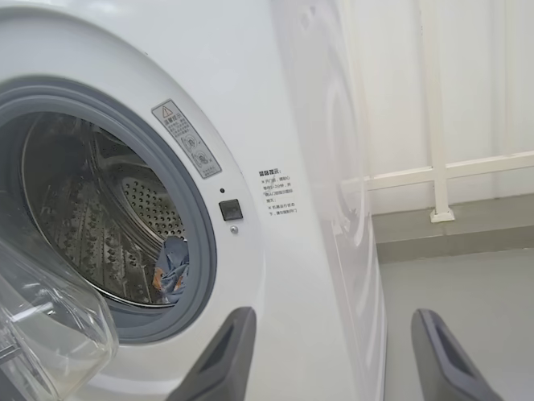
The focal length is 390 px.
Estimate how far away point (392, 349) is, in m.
0.818
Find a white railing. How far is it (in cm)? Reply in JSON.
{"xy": [438, 172], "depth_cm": 109.8}
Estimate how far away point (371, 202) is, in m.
1.228
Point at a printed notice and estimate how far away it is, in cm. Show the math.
Position in the image: (166, 112)
Endpoints: (161, 105), (214, 174)
Apparent size = sqrt((214 - 161)^2 + (174 - 105)^2) = 87 px
Physical size ≈ 8.1 cm
Depth = focal length * physical size / apparent size = 390 * 8.1 / 87 = 36.3 cm
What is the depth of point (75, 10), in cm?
33.2
